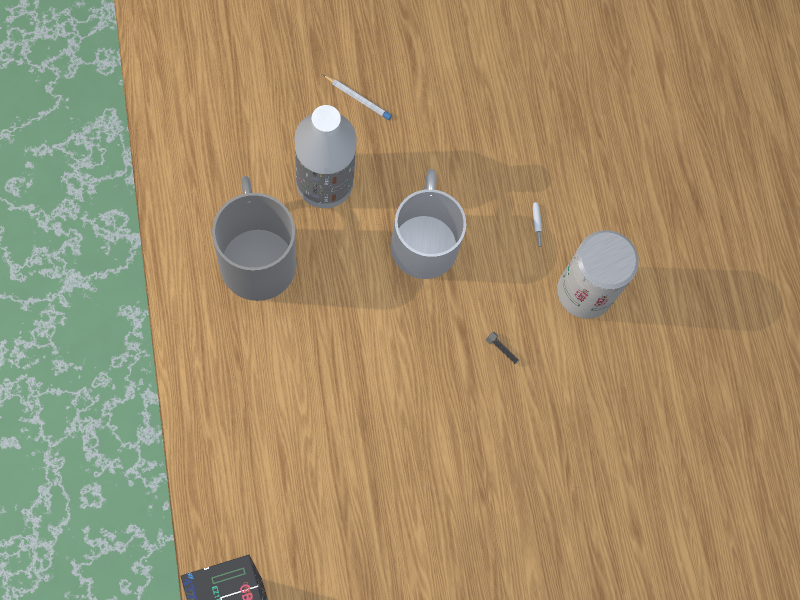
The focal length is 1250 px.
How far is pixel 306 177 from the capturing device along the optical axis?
1380mm

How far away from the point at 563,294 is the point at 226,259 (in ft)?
1.249

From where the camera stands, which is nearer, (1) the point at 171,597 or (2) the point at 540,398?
(2) the point at 540,398

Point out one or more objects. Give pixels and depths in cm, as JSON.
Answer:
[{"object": "can", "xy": [597, 274], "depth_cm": 132.1}, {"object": "plug", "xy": [537, 222], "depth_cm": 145.6}]

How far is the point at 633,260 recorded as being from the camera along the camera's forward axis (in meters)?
1.328

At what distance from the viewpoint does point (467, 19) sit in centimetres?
153.5

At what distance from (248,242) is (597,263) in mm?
397

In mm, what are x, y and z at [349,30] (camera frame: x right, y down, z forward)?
(-61, -327, 1520)

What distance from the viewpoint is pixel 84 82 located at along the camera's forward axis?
2.426m

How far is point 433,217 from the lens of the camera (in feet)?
4.768

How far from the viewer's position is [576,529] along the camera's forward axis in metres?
1.364

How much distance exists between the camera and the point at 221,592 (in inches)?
41.49

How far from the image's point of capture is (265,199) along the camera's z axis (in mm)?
1340

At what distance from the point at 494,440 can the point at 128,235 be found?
3.832ft

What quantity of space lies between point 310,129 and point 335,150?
0.112 ft

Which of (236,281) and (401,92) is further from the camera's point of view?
(401,92)

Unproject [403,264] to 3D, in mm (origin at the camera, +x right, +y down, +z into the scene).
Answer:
(4, -40, 1416)
